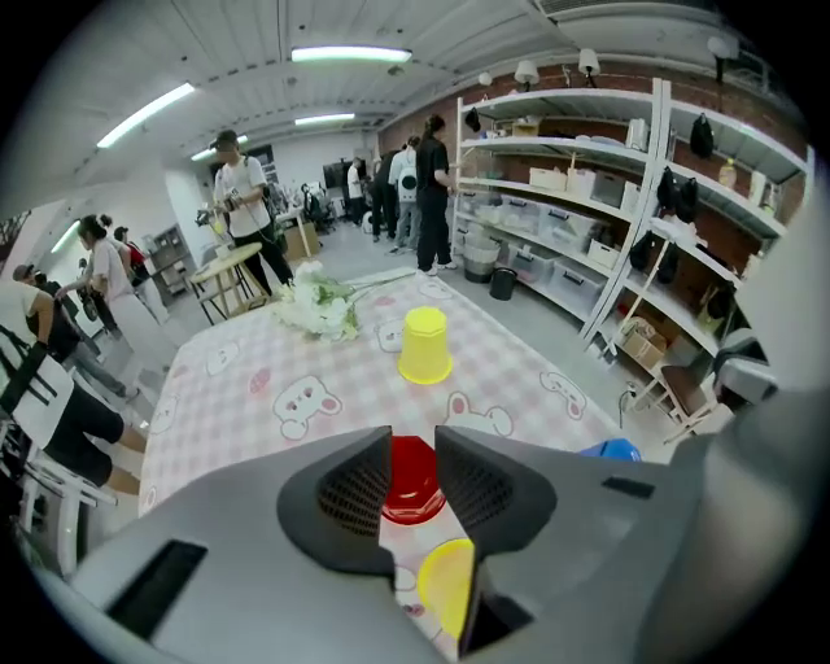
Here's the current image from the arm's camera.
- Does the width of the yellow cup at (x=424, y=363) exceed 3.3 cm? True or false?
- true
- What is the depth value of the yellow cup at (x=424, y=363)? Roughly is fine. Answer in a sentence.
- That's 22 cm.
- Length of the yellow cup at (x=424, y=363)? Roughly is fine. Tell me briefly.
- Approximately 9 cm.
